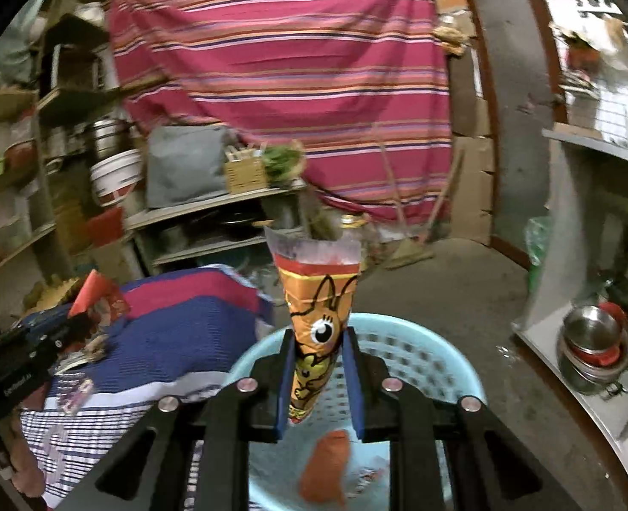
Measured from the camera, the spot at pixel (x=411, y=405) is 6 cm away.
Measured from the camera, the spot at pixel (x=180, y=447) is 5 cm away.
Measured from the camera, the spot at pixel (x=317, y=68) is 111 cm away.
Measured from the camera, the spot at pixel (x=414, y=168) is 142 cm away.
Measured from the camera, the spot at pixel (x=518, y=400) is 54 cm away.
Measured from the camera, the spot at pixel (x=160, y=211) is 102 cm away.
